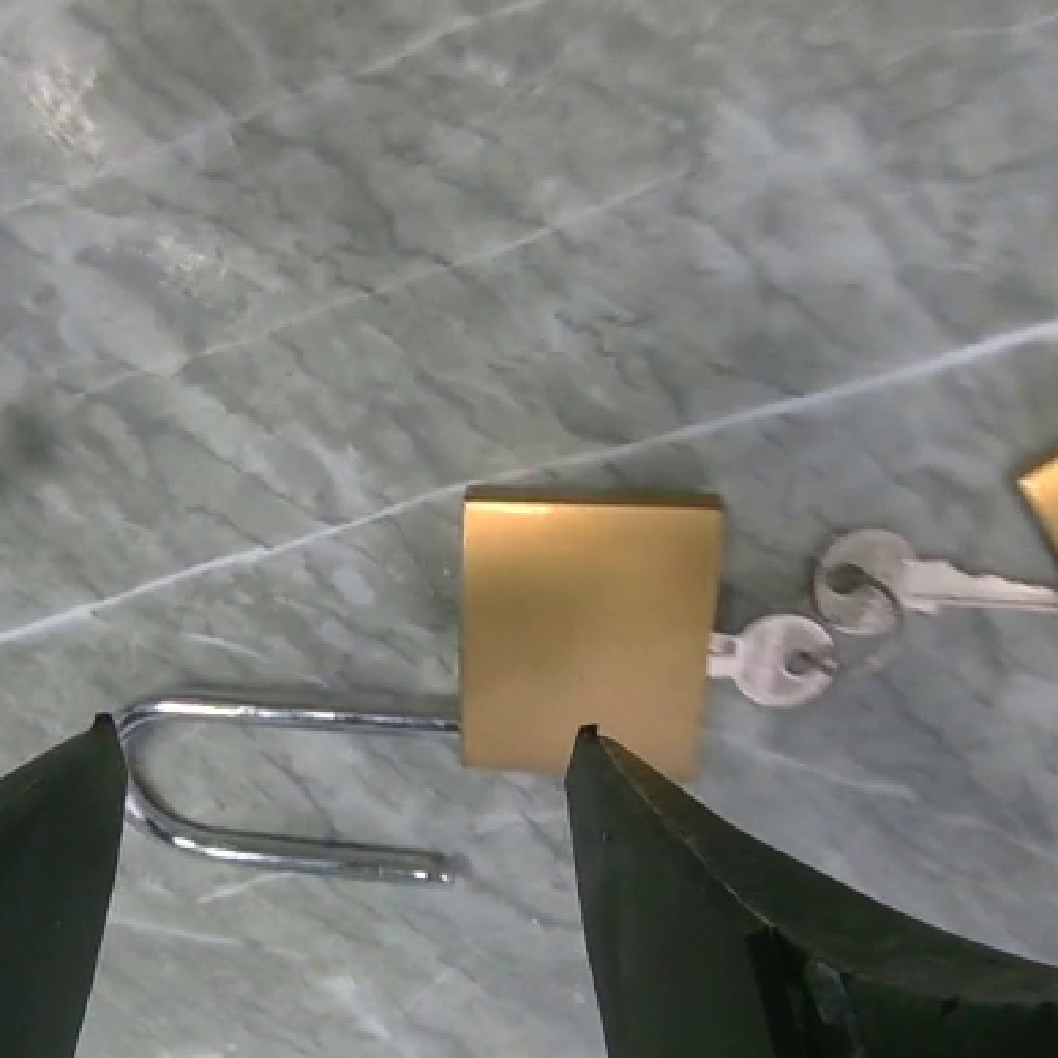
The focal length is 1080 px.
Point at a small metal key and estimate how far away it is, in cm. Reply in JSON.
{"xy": [868, 576], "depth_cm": 19.5}
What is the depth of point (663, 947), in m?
0.10
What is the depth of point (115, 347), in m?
0.20
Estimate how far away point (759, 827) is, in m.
0.22
